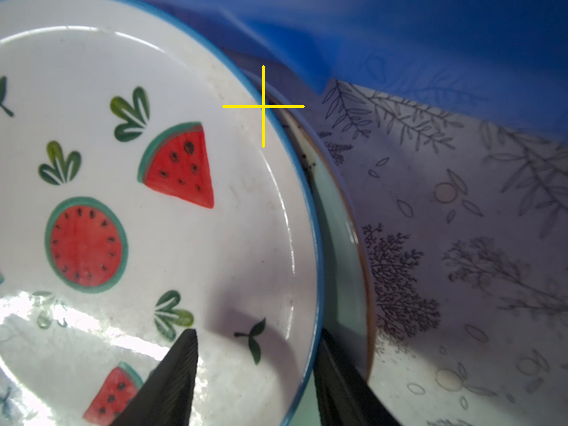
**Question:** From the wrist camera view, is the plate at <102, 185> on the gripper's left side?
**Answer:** Yes

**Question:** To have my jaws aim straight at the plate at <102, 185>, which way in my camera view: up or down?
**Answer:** Up

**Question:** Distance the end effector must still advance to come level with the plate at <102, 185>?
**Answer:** 4 centimeters

